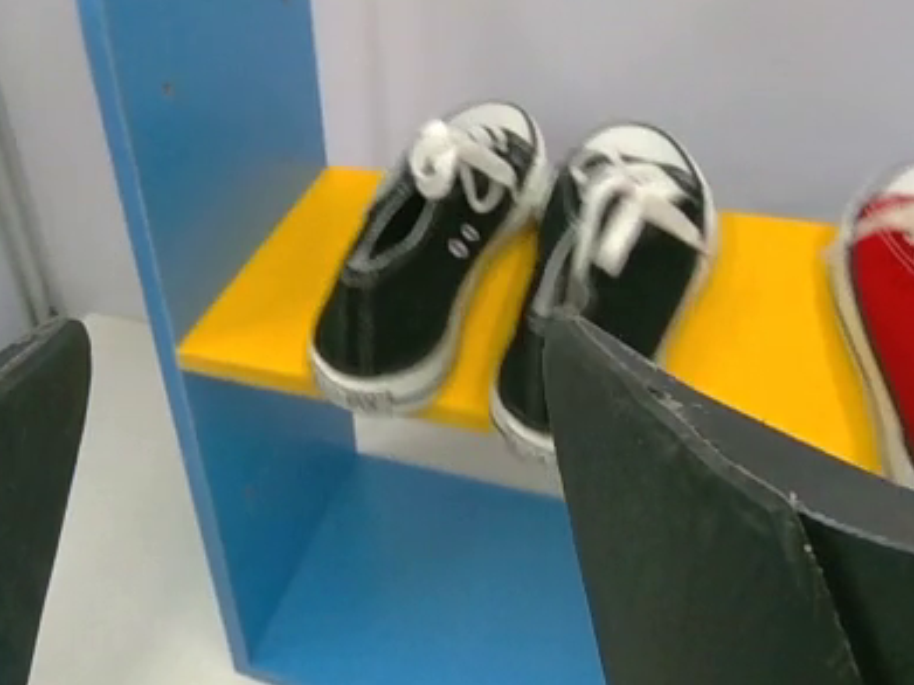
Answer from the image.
1. In a sideways sweep starting at the far left edge of the camera view, does the gripper line up with the outer black shoe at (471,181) before or after its current spot?
After
2. If someone crossed the outer black shoe over to the gripper's opposite side, would it move left or right as seen by the camera?
Left
